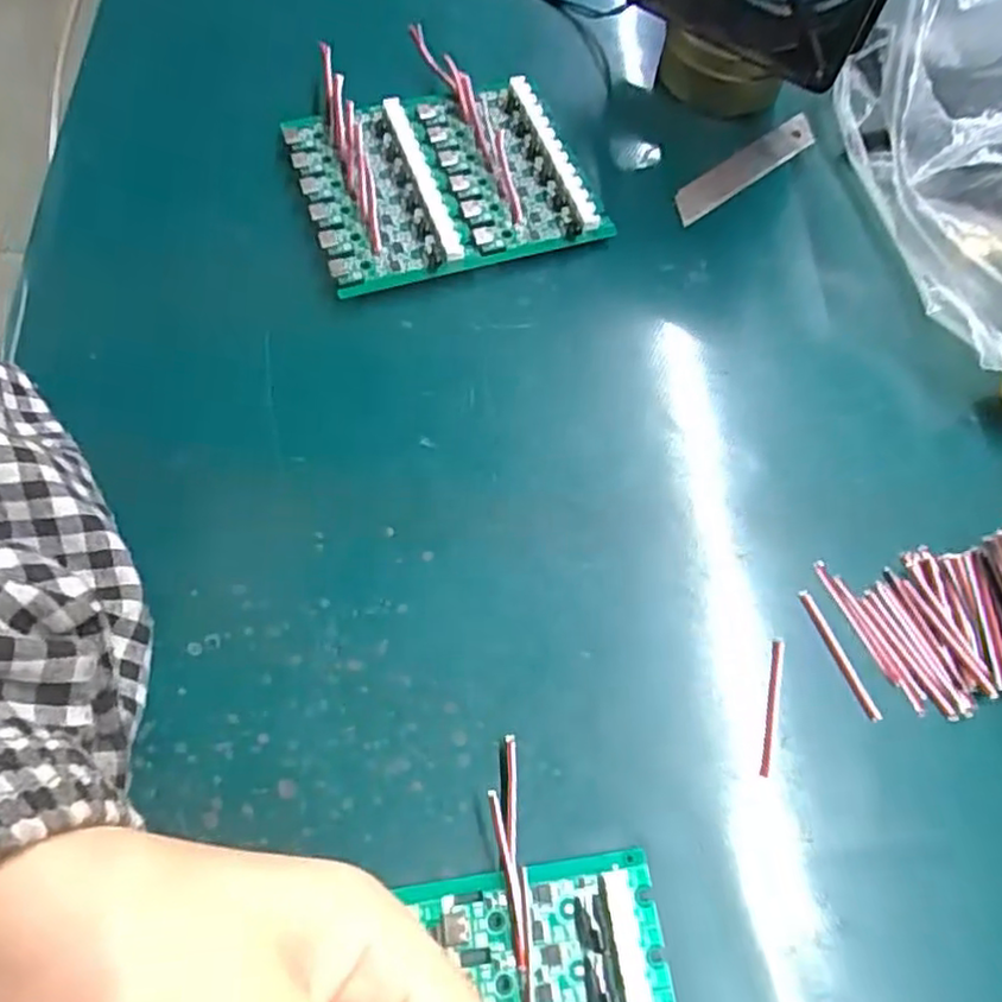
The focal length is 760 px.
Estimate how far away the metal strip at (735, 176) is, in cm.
36.7
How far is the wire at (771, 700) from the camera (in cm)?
25.9
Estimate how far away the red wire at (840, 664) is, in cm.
26.7
